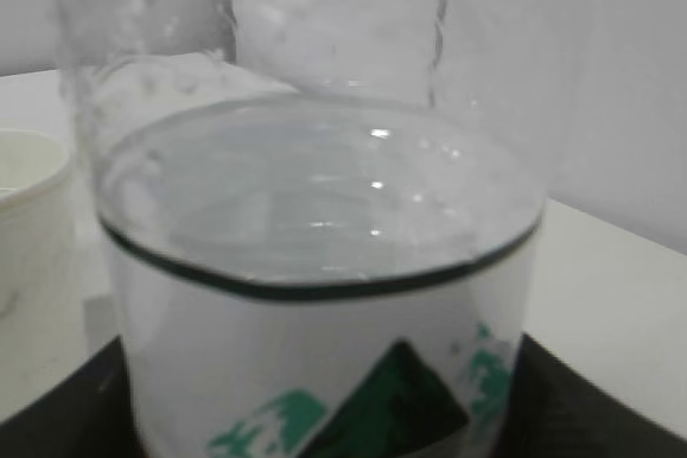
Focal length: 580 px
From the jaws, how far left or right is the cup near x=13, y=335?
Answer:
Left 10.6 cm.
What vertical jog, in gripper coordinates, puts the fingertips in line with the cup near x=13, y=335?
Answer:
Down 4.9 cm.
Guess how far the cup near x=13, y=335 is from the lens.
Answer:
Roughly 20.7 cm.
